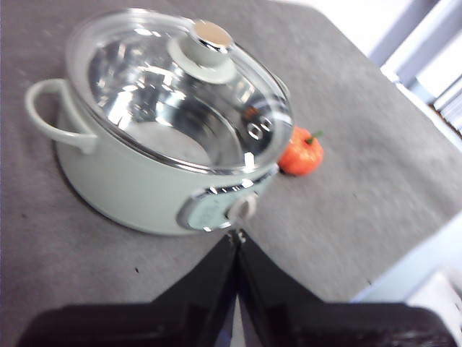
A horizontal scan of the image sees the lid before the orange pumpkin. At which edge, right or left, does the scan finish? -> right
Suppose a camera move to centre the lid is too large. Which side of centre will the lid end up on, left or right? -> right
From the camera's view, which side of the gripper is the orange pumpkin on, left or right? -> right
